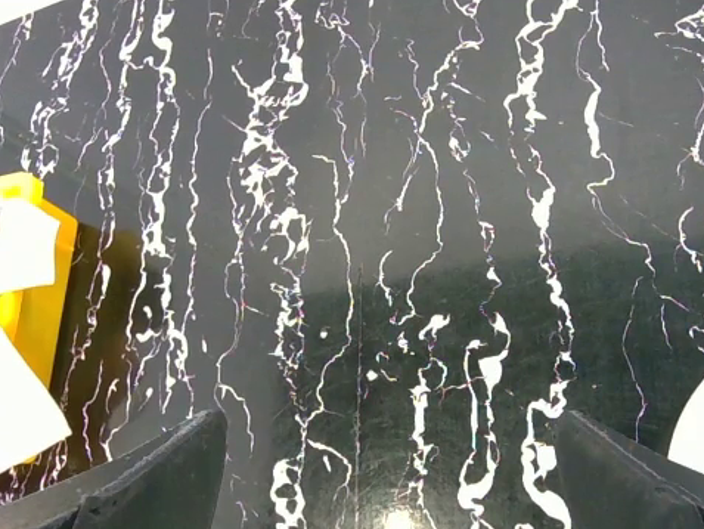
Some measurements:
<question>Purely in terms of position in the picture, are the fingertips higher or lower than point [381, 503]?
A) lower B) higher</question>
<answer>B</answer>
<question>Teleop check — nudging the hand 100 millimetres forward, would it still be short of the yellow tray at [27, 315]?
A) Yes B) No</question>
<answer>A</answer>
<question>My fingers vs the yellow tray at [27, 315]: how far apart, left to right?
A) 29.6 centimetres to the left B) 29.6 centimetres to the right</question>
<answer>A</answer>
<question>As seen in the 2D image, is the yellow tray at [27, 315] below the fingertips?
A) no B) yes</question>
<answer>A</answer>
